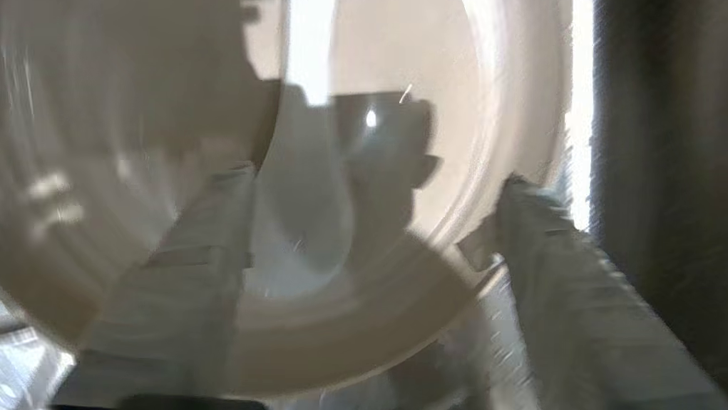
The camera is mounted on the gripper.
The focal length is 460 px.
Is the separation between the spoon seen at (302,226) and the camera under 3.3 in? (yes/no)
no
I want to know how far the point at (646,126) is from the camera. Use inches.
8.6 in
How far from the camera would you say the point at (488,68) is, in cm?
18.9 cm
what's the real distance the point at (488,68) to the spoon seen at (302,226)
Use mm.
98 mm
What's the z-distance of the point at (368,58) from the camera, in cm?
17.3 cm
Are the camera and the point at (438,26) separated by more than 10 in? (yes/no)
no
